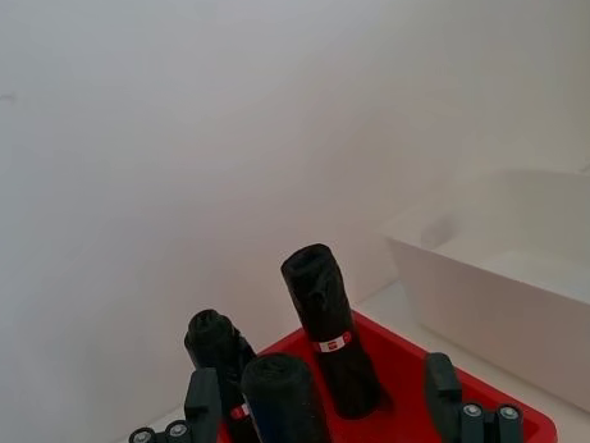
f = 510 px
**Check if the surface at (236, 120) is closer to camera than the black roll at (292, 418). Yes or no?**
No

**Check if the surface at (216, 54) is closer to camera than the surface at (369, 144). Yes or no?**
Yes

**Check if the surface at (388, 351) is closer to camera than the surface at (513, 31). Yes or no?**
Yes

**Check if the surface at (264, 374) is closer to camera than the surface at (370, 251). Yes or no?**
Yes

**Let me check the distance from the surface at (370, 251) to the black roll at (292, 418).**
Somewhere around 14.5 inches.

